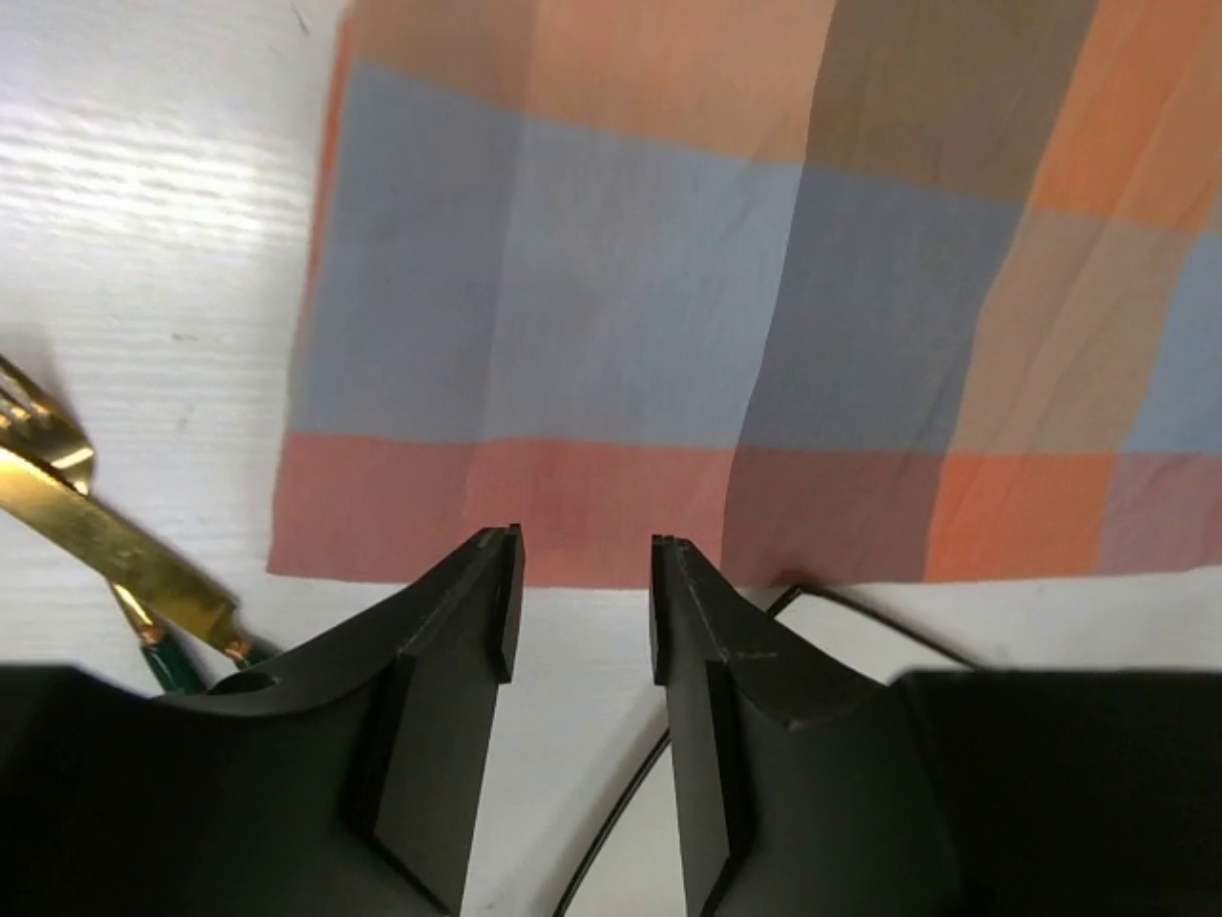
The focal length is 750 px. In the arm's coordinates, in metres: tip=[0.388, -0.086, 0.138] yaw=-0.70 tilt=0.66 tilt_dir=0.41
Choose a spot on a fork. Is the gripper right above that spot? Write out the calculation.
Fork: at (52, 440)
Where the gripper would land: (485, 422)
Error right in the picture ≈ -0.128 m
Error up in the picture ≈ 0.001 m
Picture right, in the arm's axes = (cos(yaw), sin(yaw)) = (cos(-0.70), sin(-0.70)) = (0.765, -0.644)
Picture up, in the arm's axes = (-sin(yaw), cos(yaw)) = (0.644, 0.765)
Move = error right × picture right + error up × picture up = -0.128 × (0.765, -0.644) + 0.001 × (0.644, 0.765) = (-0.097, 0.083) m
Goal = tip + move = (0.388, -0.086) + (-0.097, 0.083) = (0.291, -0.003) m
Distance to move = √((-0.097)² + 0.083²) = 0.128 m
Lined up (within 0.02 m)? 0.128 ≥ 0.02, so no
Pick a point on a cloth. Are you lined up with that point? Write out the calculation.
Cloth: at (764, 289)
Where the gripper would land: (485, 422)
Error right in the picture ≈ 0.100 m
Error up in the picture ≈ 0.041 m
Picture right, in the arm's axes = (cos(yaw), sin(yaw)) = (cos(-0.70), sin(-0.70)) = (0.765, -0.644)
Picture up, in the arm's axes = (-sin(yaw), cos(yaw)) = (0.644, 0.765)
Move = error right × picture right + error up × picture up = 0.100 × (0.765, -0.644) + 0.041 × (0.644, 0.765) = (0.103, -0.033) m
Goal = tip + move = (0.388, -0.086) + (0.103, -0.033) = (0.491, -0.119) m
Distance to move = √(0.103² + (-0.033)²) = 0.108 m
Lined up (within 0.02 m)? 0.108 ≥ 0.02, so no
